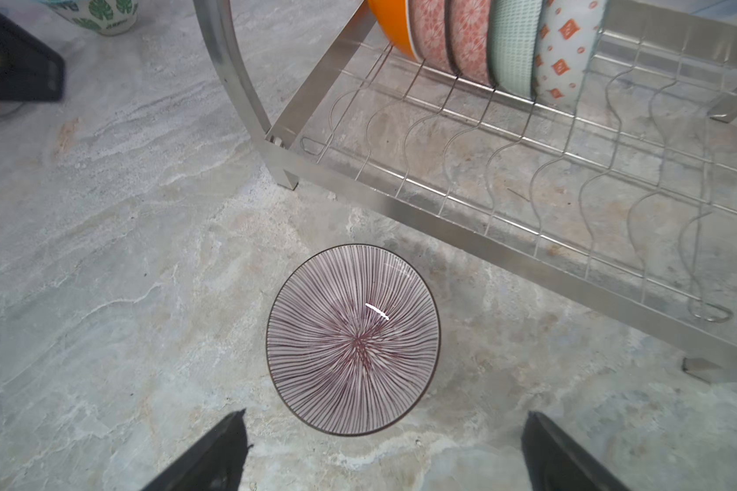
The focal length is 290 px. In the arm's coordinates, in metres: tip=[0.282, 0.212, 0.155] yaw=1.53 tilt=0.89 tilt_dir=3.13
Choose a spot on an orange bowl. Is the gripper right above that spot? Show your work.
Orange bowl: pixel (389, 16)
Where the gripper would land: (387, 412)
Gap right in the image ≈ 0.005 m
Gap up in the image ≈ 0.296 m
Image right, in the arm's axes = (cos(yaw), sin(yaw)) = (cos(1.53), sin(1.53)) = (0.041, 0.999)
Image up, in the arm's axes = (-sin(yaw), cos(yaw)) = (-0.999, 0.041)
Move = gap right × image right + gap up × image up = 0.005 × (0.041, 0.999) + 0.296 × (-0.999, 0.041) = (-0.295, 0.017) m
Goal = tip + move = (0.282, 0.212) + (-0.295, 0.017) = (-0.013, 0.229) m
Length of the move = √((-0.295)² + 0.017²) = 0.295 m
Lined up (within 0.02 m)? 0.295 ≥ 0.02, so no
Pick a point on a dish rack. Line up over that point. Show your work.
Dish rack: pixel (628, 201)
Where the gripper would land: (387, 412)
Gap right in the image ≈ 0.233 m
Gap up in the image ≈ 0.170 m
Image right, in the arm's axes = (cos(yaw), sin(yaw)) = (cos(1.53), sin(1.53)) = (0.041, 0.999)
Image up, in the arm's axes = (-sin(yaw), cos(yaw)) = (-0.999, 0.041)
Move = gap right × image right + gap up × image up = 0.233 × (0.041, 0.999) + 0.170 × (-0.999, 0.041) = (-0.160, 0.240) m
Goal = tip + move = (0.282, 0.212) + (-0.160, 0.240) = (0.122, 0.452) m
Length of the move = √((-0.160)² + 0.240²) = 0.288 m
Already lined up (within 0.02 m)? 0.288 ≥ 0.02, so no
